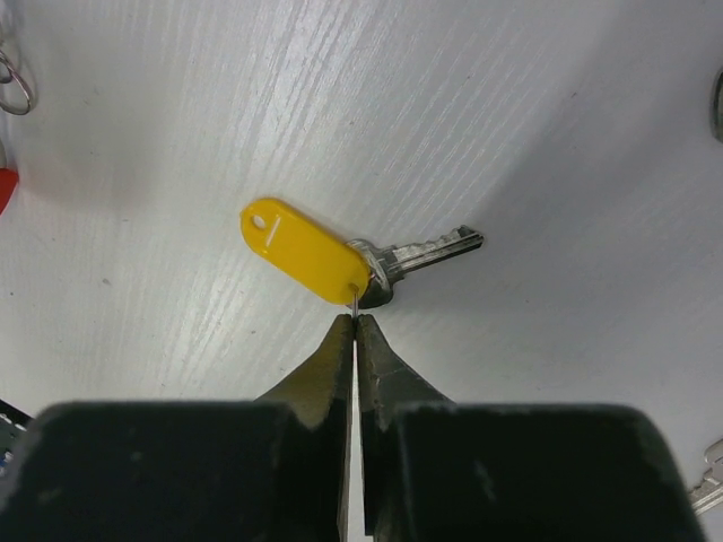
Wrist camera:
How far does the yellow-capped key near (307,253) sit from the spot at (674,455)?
Looks like 14.5 cm.

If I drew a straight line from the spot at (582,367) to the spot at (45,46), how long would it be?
20.2 cm or so.

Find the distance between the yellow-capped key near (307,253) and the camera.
About 14.9 cm.

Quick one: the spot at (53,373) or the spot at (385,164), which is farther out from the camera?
It's the spot at (53,373).

